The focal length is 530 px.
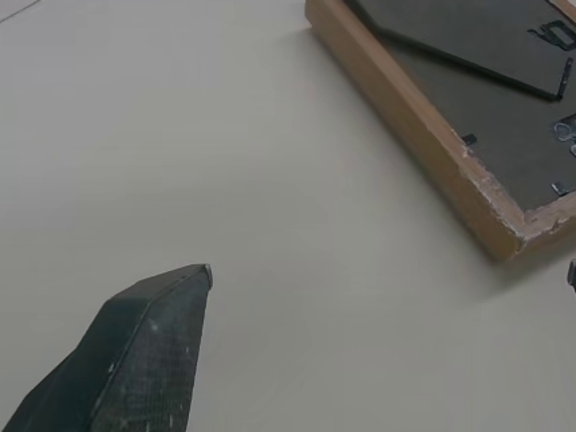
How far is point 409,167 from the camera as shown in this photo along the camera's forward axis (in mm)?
227

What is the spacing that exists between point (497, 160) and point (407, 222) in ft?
0.141

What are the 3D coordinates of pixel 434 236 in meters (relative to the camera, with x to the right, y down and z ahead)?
(0.059, 0.008, 0.208)

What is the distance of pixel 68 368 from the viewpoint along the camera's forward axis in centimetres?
6.5

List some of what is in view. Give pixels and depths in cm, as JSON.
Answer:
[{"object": "fold-out grey stand", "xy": [453, 24], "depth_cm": 24.6}]

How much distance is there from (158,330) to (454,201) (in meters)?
0.161

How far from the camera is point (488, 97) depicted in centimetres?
22.4

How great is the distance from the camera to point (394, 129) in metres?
0.232

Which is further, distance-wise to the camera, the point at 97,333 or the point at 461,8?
the point at 461,8

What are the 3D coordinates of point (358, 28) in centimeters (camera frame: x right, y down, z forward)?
(3.2, -8.4, 24.0)

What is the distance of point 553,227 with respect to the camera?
18.8 centimetres

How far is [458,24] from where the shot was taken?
9.75 inches

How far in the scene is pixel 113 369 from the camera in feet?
0.207

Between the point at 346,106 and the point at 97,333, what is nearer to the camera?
the point at 97,333

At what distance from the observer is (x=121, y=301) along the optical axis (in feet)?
0.252

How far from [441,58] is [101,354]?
211mm

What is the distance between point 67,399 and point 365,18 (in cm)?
22.0

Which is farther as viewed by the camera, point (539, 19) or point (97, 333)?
point (539, 19)
